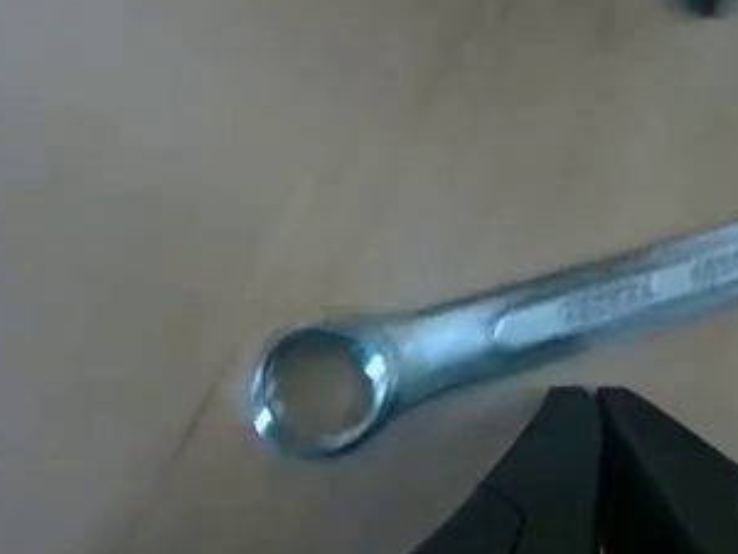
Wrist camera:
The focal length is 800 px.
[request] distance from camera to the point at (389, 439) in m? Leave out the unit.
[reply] 0.103
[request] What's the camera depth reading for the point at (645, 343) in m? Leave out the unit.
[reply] 0.106
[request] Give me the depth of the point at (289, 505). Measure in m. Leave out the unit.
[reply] 0.102
